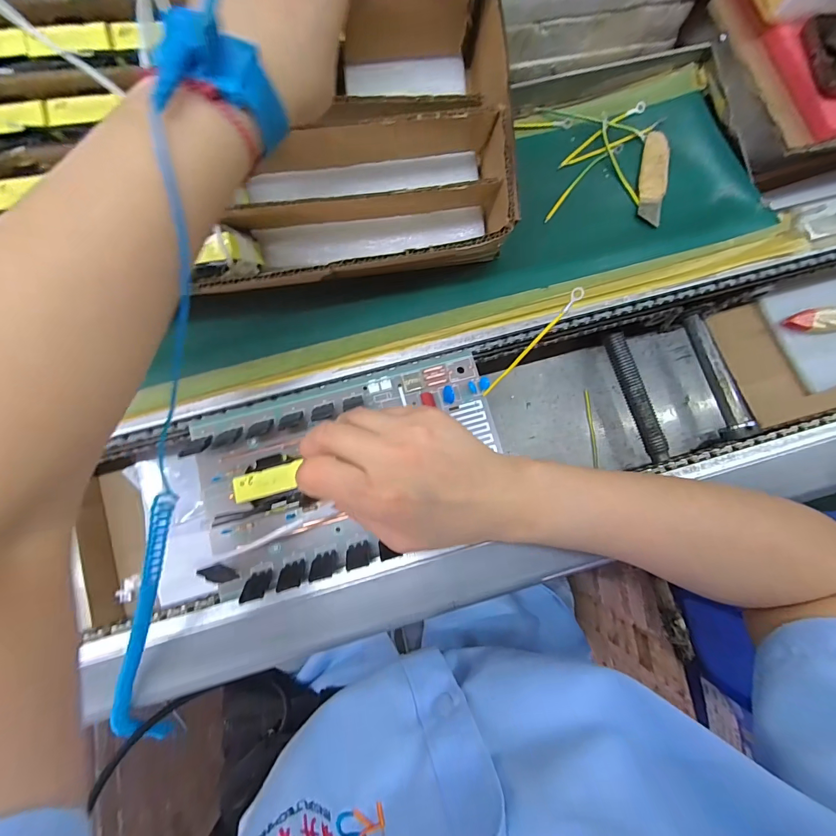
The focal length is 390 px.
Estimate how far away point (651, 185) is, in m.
0.334
